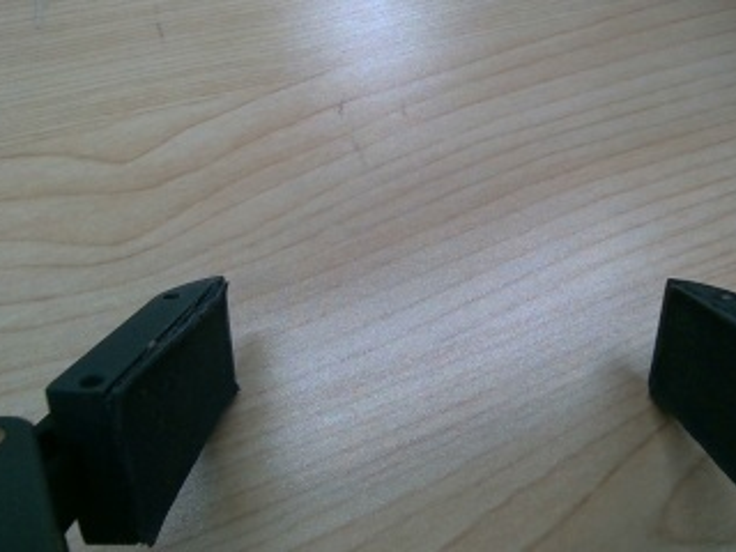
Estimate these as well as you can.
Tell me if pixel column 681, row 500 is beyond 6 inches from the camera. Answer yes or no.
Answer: No
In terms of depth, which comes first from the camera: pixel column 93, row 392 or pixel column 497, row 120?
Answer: Pixel column 93, row 392
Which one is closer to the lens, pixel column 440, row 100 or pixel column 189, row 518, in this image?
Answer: Pixel column 189, row 518
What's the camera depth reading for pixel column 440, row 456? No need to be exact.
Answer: 4 inches
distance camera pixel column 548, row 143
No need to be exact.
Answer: 5 inches
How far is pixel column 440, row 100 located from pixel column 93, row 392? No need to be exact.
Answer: 4 inches
